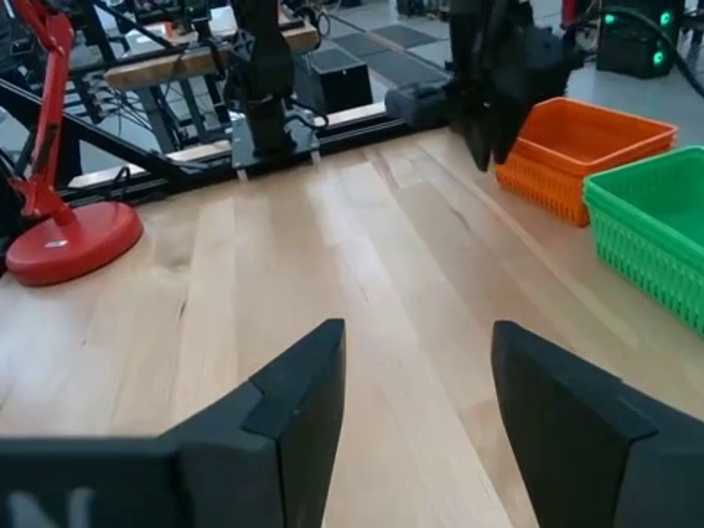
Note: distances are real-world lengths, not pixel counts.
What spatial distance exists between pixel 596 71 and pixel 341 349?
4.170 metres

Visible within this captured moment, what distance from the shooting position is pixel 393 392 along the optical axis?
0.317 m

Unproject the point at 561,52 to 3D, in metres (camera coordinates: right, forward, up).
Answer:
(0.169, 0.369, 0.172)

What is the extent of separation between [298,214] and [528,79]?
29.7 cm

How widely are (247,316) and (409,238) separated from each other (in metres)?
0.176

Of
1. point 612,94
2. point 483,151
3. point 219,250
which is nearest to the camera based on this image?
point 483,151

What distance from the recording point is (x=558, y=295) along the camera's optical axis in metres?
0.363

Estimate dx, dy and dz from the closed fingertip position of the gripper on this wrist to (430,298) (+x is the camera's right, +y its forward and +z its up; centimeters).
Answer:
(4.9, 28.2, -1.0)

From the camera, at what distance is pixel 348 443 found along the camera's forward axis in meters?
0.291

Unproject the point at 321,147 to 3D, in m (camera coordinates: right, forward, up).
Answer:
(-0.044, 0.698, 0.172)

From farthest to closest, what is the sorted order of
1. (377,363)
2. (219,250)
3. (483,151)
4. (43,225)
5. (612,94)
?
(612,94)
(43,225)
(219,250)
(483,151)
(377,363)

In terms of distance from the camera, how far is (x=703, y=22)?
327.4 cm

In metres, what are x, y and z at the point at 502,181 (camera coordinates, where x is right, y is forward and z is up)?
(0.172, 0.530, 0.095)

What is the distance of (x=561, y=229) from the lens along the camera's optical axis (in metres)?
0.436

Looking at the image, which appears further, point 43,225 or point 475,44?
point 43,225

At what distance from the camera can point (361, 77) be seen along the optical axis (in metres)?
2.509

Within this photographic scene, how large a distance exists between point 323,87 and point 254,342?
7.304ft

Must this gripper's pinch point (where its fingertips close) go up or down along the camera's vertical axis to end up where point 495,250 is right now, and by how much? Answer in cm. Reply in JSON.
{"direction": "up", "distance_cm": 3.2}

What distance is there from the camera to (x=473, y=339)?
0.342 m

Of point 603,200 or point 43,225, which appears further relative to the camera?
point 43,225

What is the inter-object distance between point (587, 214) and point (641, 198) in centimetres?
5.4

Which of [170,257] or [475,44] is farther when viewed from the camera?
[170,257]

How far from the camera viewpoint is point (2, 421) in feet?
1.205

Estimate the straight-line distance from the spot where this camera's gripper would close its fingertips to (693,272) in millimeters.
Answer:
261

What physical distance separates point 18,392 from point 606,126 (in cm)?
60.3

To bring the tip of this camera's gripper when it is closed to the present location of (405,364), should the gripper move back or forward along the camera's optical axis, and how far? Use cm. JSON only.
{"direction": "forward", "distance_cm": 22.8}

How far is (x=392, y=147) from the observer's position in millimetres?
686
